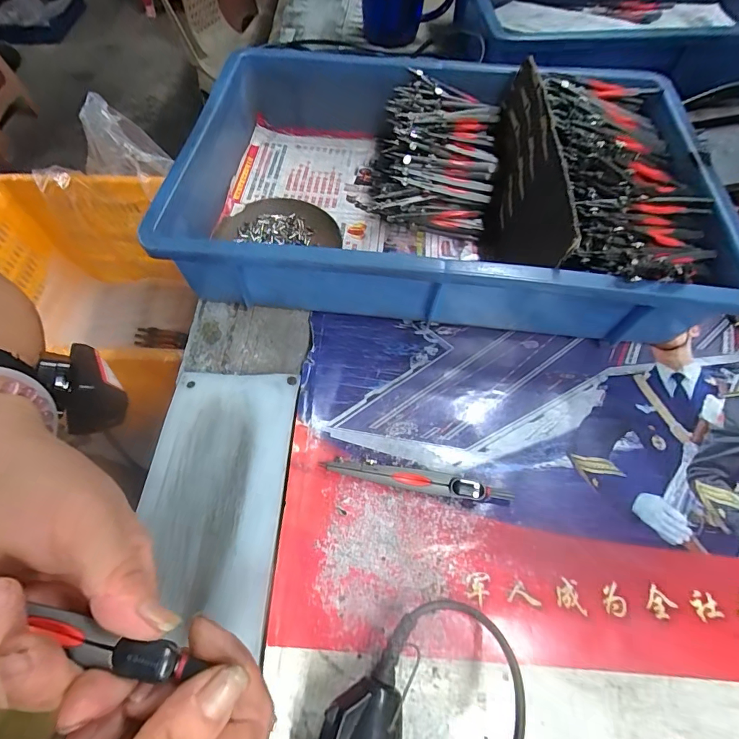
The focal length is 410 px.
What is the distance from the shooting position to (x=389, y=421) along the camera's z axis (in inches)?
12.10

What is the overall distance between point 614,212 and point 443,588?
0.958ft

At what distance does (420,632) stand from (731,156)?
581mm

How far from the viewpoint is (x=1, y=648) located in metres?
0.125

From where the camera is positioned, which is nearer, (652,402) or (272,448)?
(272,448)

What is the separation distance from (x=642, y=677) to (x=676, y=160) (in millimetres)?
395

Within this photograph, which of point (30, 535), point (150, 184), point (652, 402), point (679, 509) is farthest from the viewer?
point (150, 184)

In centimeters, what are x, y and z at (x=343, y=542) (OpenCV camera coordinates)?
(-1.8, 11.3, 26.4)

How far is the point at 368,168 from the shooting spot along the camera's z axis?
451 mm

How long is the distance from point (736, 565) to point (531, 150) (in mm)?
339

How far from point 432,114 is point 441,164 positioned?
1.90 inches

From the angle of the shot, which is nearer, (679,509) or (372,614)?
(372,614)

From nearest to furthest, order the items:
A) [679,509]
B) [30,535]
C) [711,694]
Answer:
[30,535] → [711,694] → [679,509]

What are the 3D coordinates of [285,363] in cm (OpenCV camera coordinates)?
(-7.0, -0.5, 33.0)

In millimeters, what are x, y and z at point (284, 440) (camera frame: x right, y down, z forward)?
(-62, 51, 290)

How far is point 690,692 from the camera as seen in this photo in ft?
0.787

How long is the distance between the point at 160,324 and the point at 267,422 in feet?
2.063

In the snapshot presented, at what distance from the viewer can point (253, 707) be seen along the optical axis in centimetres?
15.1

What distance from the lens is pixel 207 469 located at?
274 mm

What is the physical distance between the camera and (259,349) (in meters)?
0.335

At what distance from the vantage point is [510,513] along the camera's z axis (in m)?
0.282

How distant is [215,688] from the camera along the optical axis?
141mm

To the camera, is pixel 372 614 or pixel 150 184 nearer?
pixel 372 614
